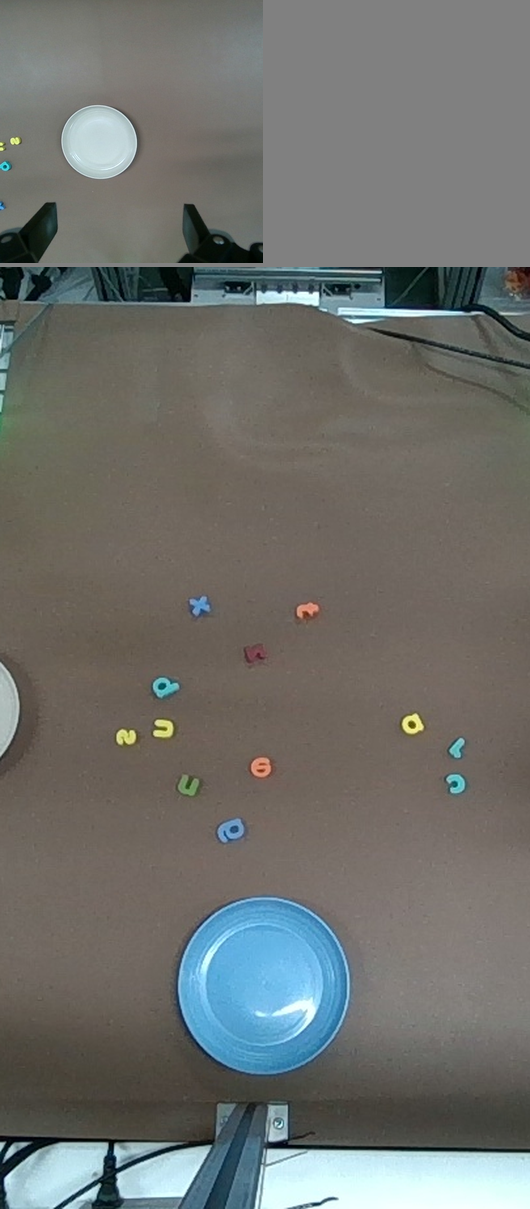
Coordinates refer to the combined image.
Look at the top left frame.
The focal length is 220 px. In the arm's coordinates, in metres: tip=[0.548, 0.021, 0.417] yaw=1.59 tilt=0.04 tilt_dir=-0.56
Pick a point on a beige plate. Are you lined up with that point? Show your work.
Beige plate: pixel (100, 142)
Going straight down, the gripper lands at: (134, 130)
Error right in the image ≈ -0.093 m
Error up in the image ≈ -0.035 m
Image right, in the arm's axes = (cos(yaw), sin(yaw)) = (cos(1.59), sin(1.59)) = (-0.019, 1.000)
Image up, in the arm's axes = (-sin(yaw), cos(yaw)) = (-1.000, -0.019)
Move = error right × image right + error up × image up = -0.093 × (-0.019, 1.000) + (-0.035) × (-1.000, -0.019) = (0.037, -0.092) m
Goal = tip + move = (0.548, 0.021) + (0.037, -0.092) = (0.585, -0.071) m
Length of the move = √(0.037² + (-0.092)²) = 0.099 m
Lined up (within 0.02 m)? 0.099 ≥ 0.02, so no
